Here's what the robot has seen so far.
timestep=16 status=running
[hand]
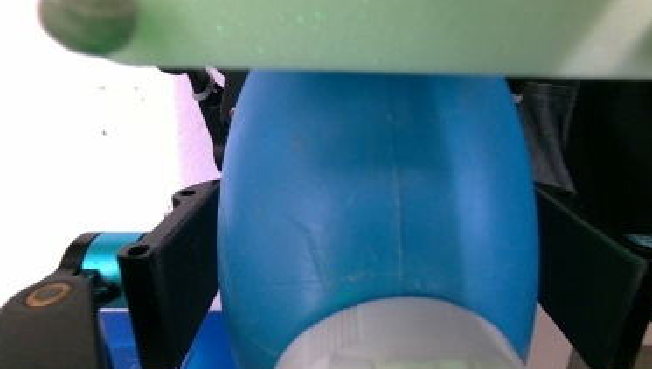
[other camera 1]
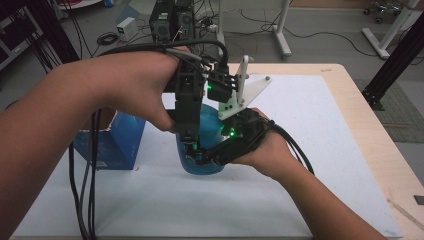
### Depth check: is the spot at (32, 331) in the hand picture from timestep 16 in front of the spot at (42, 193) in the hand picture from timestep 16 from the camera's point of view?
Yes

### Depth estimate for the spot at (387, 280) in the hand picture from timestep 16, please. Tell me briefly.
62 mm from the camera.

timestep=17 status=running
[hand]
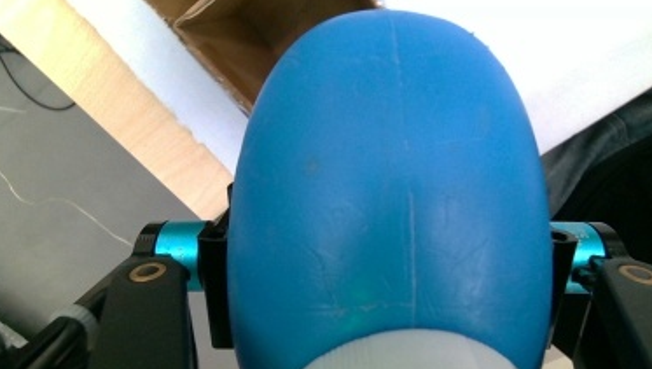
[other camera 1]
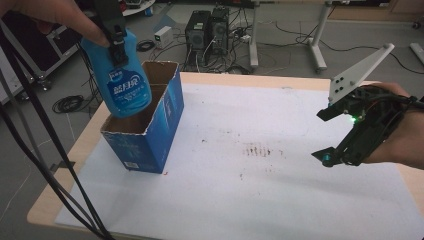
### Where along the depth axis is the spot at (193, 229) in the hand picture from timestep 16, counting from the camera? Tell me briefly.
84 mm.

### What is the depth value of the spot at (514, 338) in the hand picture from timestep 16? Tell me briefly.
About 66 mm from the camera.

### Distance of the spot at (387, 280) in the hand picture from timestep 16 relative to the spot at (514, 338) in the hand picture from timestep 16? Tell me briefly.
That's roughly 27 mm.

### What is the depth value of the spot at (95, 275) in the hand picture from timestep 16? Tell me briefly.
75 mm from the camera.

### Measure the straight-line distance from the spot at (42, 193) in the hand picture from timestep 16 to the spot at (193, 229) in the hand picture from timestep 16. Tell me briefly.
The distance is about 278 mm.

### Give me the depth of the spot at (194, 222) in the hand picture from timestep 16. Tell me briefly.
The spot at (194, 222) in the hand picture from timestep 16 sits about 85 mm away.

